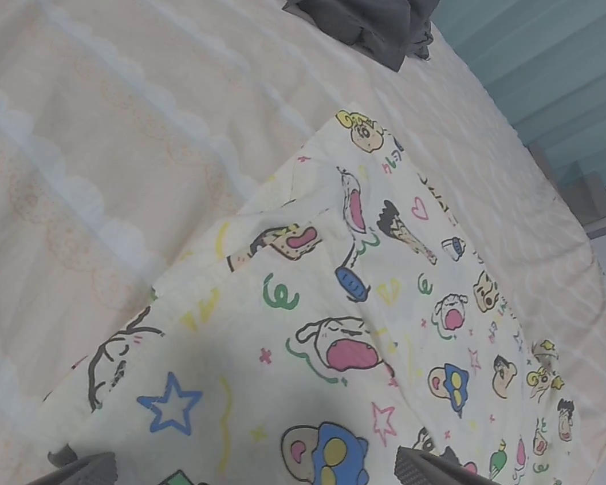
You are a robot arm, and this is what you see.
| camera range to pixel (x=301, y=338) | 14 cm |
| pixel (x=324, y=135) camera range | 22 cm |
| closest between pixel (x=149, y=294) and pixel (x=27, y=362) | pixel (x=27, y=362) |
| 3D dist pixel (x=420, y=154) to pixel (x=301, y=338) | 26 cm |
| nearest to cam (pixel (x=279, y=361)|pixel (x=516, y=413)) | pixel (x=279, y=361) |
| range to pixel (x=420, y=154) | 32 cm |
